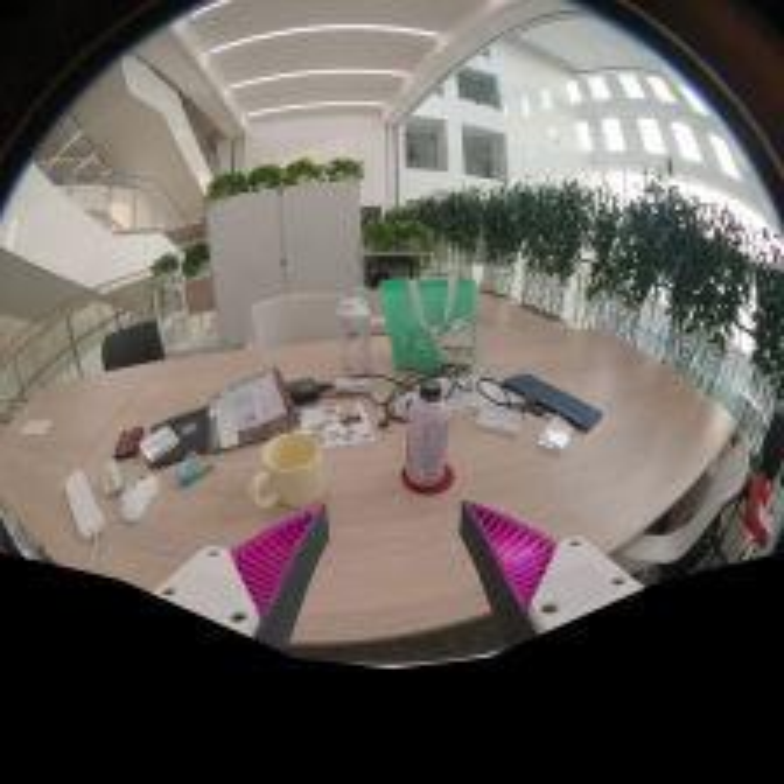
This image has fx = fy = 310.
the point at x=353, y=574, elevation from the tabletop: 0.0 centimetres
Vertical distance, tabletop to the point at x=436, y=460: 5.5 centimetres
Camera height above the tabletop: 36.5 centimetres
